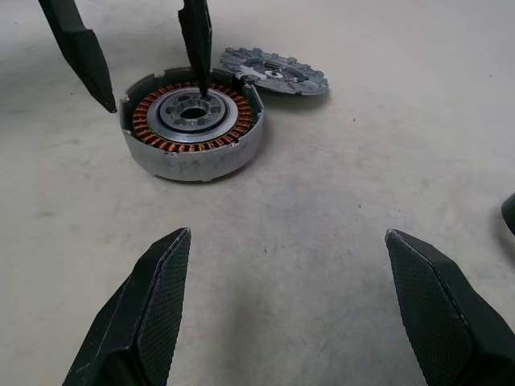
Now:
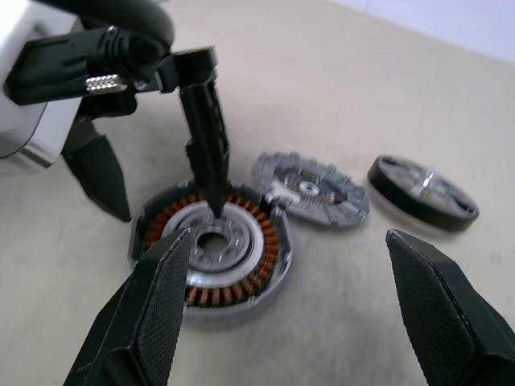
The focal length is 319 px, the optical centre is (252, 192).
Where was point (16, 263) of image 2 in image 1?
[65, 232]
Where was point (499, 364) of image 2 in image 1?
on the gripper
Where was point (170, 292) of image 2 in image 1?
on the gripper
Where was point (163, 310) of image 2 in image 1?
on the gripper
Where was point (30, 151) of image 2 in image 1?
moved
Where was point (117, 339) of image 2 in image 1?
on the gripper
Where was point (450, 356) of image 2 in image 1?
on the gripper
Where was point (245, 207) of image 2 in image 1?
moved
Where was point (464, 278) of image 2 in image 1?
on the gripper
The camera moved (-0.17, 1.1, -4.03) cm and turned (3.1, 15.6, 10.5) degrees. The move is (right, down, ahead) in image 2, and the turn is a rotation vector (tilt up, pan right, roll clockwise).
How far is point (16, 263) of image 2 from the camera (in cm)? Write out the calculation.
Match in image 1: (65, 232)
Lens distortion: small
With the camera's turn undone = (65, 232) rotated by (-3.1, -15.6, -10.5) degrees = (-65, 313)
Parallax in x = -65 - 16 = -81 px
Pixels from centre = -65 - 252 = -317 px
Depth = (focal length * move right - pixels from centre * move ahead) / parallax = (319 * (-0.17) - (-317) * (-4.03)) / (-81) = (-54.23 - 1277.51) / (-81) = -1331.74 / (-81) = 16.4 cm
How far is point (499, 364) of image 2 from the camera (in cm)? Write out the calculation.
Match in image 1: it moves with the camera, so can't triangulate
Depth: about 5.8 cm
